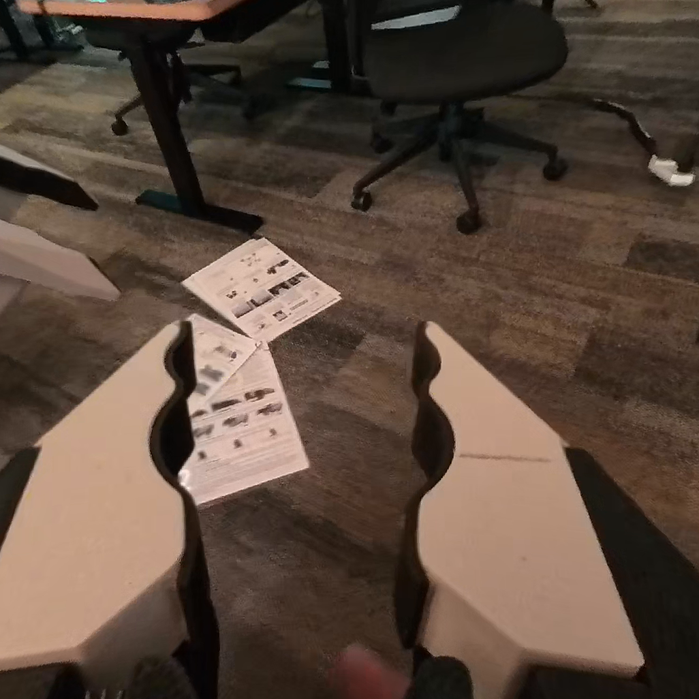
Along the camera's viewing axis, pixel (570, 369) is 1.33 m out.
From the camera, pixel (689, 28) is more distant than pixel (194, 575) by 2.48 m.
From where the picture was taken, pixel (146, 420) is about 0.09 m away.
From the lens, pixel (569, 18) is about 2.80 m away.
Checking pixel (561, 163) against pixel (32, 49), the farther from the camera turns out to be pixel (32, 49).
